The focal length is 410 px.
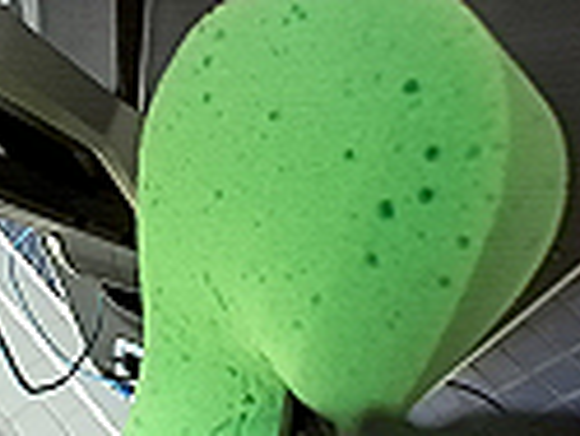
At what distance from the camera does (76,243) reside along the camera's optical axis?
34.0 centimetres

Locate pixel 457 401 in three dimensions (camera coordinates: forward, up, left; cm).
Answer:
(68.3, -29.8, -26.9)

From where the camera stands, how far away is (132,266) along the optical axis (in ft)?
1.102

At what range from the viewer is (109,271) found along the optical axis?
344mm

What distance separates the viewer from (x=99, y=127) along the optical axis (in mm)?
207

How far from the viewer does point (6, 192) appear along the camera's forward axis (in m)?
0.177

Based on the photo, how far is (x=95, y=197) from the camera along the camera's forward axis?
226 millimetres

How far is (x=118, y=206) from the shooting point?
23.8 cm

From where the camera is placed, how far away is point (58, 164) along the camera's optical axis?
0.718 ft

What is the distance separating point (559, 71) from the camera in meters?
0.265

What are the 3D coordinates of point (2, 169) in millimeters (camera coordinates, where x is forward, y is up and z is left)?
(172, 22, 131)

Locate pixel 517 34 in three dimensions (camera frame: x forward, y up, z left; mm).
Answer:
(271, 116, -142)
